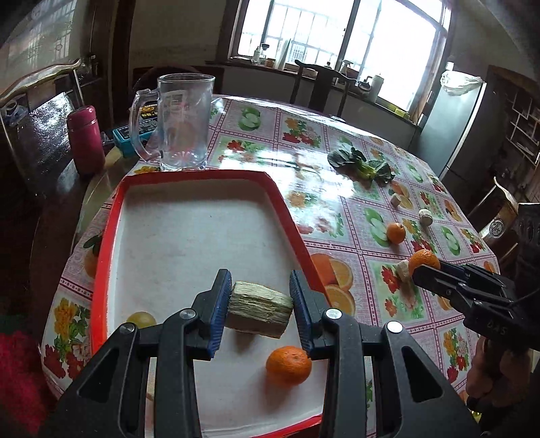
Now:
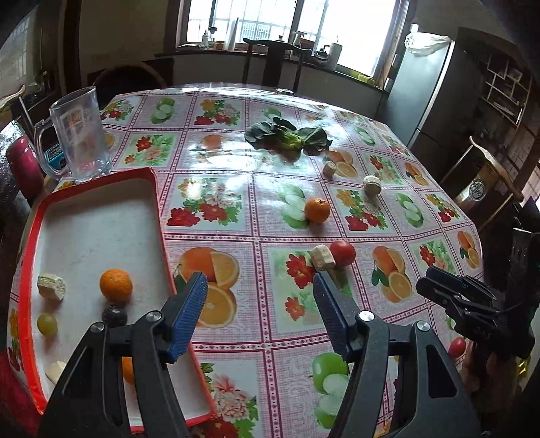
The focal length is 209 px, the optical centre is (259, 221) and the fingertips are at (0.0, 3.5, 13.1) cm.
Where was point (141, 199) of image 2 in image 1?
[253, 201]
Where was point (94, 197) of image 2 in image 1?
[189, 188]
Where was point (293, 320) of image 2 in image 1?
[390, 316]
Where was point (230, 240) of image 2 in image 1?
[341, 250]
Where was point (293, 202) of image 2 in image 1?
[376, 225]
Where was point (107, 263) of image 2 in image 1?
[221, 260]
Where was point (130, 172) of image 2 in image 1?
[240, 172]
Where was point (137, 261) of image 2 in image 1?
[262, 261]
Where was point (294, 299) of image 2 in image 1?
[390, 300]
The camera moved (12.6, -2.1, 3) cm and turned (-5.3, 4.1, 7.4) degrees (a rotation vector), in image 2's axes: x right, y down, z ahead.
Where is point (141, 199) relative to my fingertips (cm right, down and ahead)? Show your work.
In image 1: (253, 201)
Lens distortion: too large to triangulate
Depth by eye ≈ 25.0 cm
Right of the camera ≈ -16.1 cm
Down from the camera ≈ -2.9 cm
Offset = (right, down, depth) − fingertips = (-16.1, -2.9, 25.0) − (0.0, 3.5, 13.1) = (-16.1, -6.4, 11.9) cm
Between the fingers? no
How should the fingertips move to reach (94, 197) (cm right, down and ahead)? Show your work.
In image 1: (189, 188)
Lens distortion: too large to triangulate
Depth by eye ≈ 23.0 cm
Right of the camera ≈ -23.9 cm
Down from the camera ≈ -3.5 cm
Offset = (right, down, depth) − fingertips = (-23.9, -3.5, 23.0) − (0.0, 3.5, 13.1) = (-23.9, -7.0, 9.9) cm
Between the fingers? no
